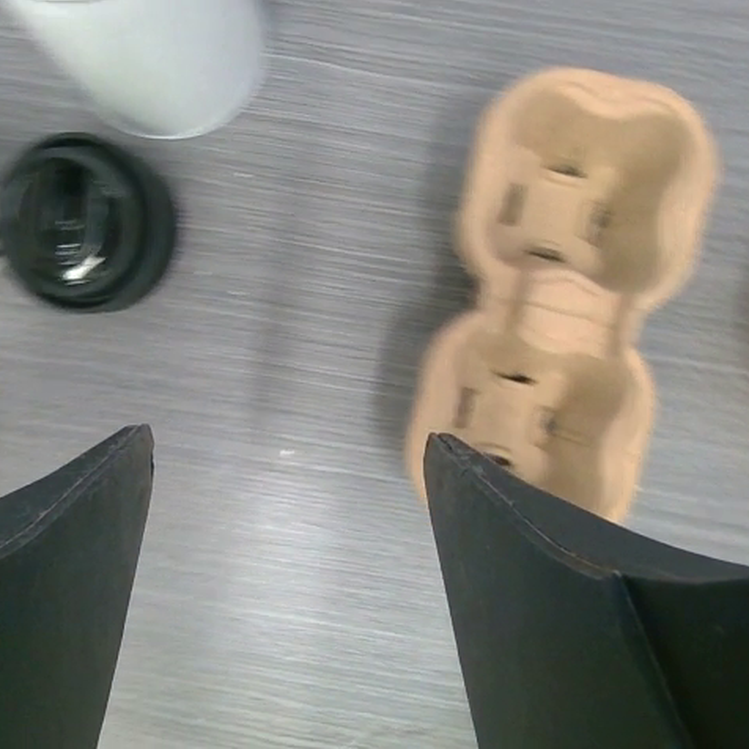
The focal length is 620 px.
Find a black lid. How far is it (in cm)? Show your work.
Position in the image: (85, 214)
Edges: (86, 136), (86, 310)
Size in pixels = 310 - 136 = 174 px
True size ≈ 8.4 cm
Depth = focal length × true size / size in pixels = 620 × 8.4 / 174 = 29.9 cm
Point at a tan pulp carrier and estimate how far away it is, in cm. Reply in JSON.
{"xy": [594, 166], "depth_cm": 30.4}
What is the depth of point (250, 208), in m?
0.334
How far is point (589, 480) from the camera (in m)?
0.284
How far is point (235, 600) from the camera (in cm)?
34.0
